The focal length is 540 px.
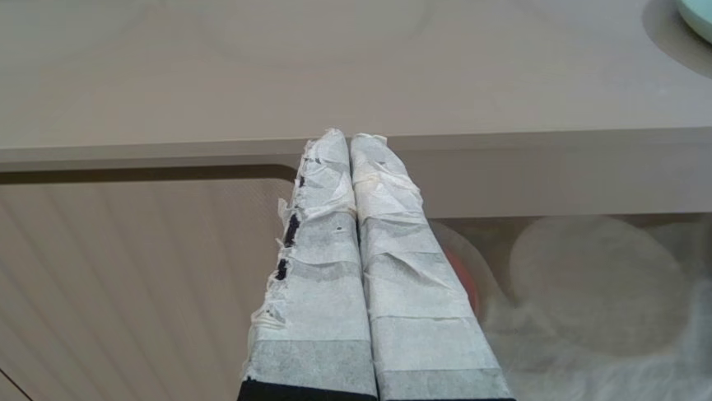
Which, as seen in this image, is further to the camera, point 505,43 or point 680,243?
point 680,243

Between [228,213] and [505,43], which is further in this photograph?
[505,43]

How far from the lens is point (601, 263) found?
82.9 cm

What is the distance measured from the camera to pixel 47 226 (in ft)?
1.356

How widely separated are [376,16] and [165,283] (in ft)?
1.024

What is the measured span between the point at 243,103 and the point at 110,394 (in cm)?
45.7

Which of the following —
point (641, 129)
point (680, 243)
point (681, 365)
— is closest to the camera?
point (641, 129)

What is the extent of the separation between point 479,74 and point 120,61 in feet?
0.989

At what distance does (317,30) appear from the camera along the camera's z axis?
47.7 cm

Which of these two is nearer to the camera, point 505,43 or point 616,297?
point 505,43

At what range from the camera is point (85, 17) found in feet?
1.646

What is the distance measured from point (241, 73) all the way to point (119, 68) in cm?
10.8

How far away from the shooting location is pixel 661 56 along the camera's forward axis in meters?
0.440

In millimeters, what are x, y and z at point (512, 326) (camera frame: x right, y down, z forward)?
(211, 171, 758)

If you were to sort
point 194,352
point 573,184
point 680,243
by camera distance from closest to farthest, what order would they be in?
point 573,184
point 194,352
point 680,243

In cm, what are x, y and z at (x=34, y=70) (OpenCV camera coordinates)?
(-28.2, -11.4, 43.9)

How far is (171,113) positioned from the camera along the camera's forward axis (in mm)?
393

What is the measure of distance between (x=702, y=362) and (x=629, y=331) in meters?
0.089

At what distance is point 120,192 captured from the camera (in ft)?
1.277

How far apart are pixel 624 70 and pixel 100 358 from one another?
581 millimetres

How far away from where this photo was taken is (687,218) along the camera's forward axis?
2.858 ft

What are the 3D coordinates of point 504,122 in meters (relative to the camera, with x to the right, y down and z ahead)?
(0.102, -0.055, 0.381)

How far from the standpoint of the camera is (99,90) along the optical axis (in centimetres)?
41.6
